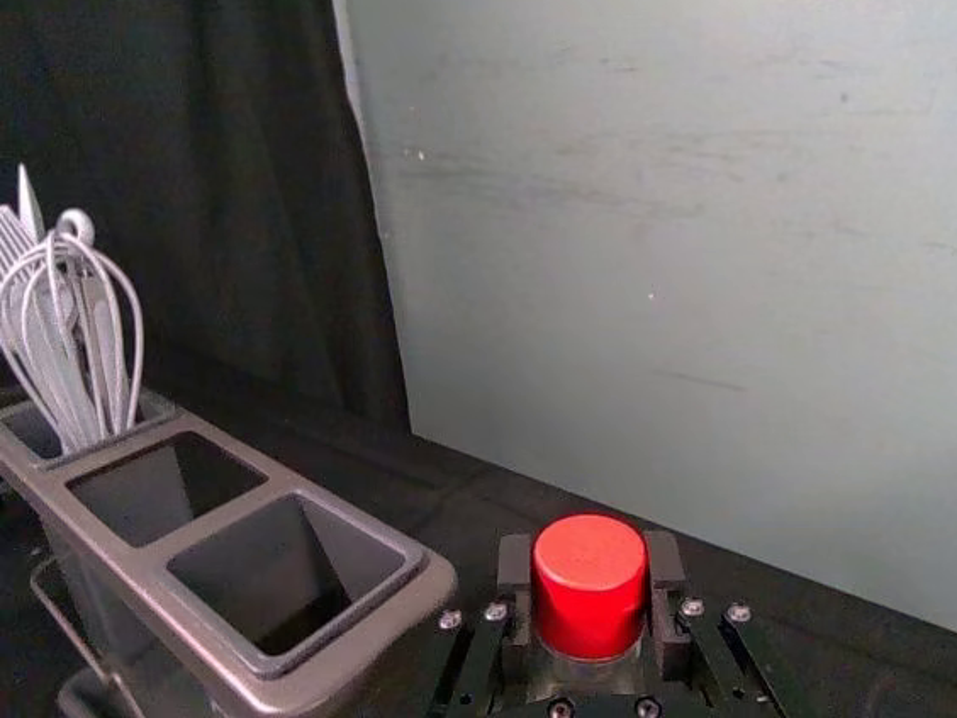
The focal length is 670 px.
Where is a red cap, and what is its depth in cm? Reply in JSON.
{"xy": [589, 564], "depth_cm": 14.5}
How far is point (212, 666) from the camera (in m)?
0.160
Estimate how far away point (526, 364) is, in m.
0.883
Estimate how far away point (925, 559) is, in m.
0.665
